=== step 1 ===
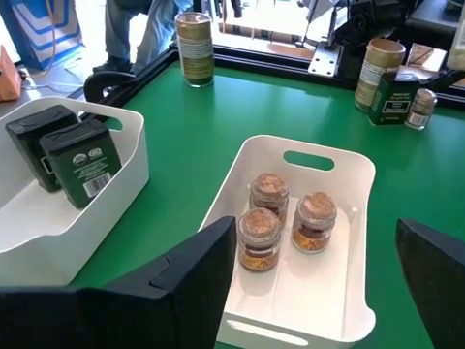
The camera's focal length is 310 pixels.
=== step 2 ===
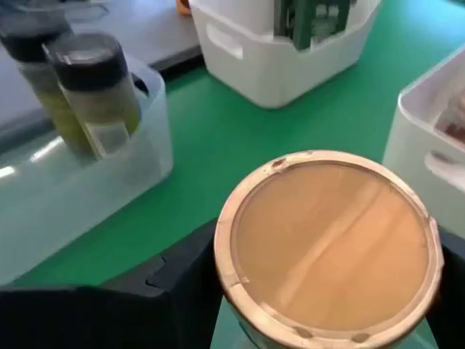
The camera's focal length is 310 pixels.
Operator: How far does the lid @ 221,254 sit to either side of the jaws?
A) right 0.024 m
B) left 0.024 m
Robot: B)
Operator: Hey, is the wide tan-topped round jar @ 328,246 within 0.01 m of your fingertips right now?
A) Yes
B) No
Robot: B)
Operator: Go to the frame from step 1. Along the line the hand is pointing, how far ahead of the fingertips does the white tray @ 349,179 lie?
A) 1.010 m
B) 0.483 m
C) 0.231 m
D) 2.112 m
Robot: C)
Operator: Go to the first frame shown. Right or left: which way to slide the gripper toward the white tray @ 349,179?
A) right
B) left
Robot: A)
